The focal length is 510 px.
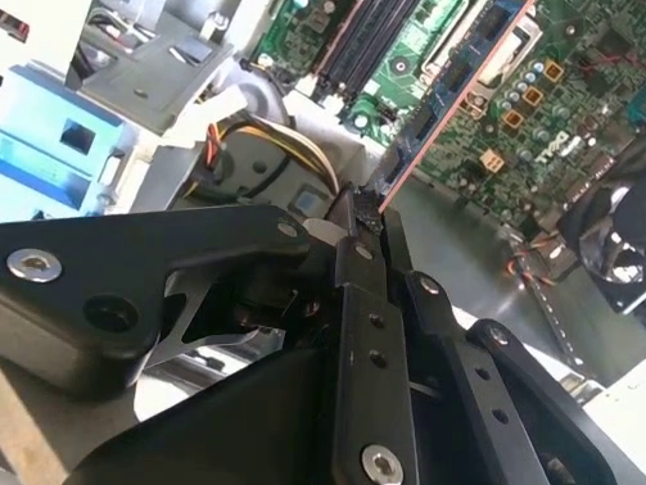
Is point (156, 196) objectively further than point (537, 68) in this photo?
No

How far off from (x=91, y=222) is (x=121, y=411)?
0.032m

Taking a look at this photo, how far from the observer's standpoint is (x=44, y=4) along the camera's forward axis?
0.173 meters

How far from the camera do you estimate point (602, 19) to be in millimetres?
301

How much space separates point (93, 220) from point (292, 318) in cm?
4.6

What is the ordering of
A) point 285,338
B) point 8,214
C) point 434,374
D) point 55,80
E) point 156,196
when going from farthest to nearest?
point 156,196 > point 8,214 > point 55,80 > point 285,338 > point 434,374

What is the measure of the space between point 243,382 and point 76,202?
6.31 inches

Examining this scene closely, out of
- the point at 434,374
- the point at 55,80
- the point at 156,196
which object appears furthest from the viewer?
the point at 156,196

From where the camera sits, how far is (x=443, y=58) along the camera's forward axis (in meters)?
0.312

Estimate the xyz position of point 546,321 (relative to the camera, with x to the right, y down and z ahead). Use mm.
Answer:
(133, 47, 294)

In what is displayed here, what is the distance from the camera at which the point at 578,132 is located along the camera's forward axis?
339 millimetres

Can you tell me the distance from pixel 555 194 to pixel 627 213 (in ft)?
0.308

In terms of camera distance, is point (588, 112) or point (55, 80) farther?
point (588, 112)

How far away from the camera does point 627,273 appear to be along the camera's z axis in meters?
0.253

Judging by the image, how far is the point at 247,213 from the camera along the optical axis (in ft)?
0.358

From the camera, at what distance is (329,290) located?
0.104m

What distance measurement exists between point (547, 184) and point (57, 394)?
1.176ft

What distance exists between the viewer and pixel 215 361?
0.252 meters

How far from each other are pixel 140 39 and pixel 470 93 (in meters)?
0.198

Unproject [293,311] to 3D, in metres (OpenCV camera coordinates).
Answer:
(-0.006, 0.015, 0.113)

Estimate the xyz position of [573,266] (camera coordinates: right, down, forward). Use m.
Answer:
(0.162, 0.015, 0.320)

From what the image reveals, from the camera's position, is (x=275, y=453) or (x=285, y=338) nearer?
(x=275, y=453)

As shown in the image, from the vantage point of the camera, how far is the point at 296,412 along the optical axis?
0.074 m
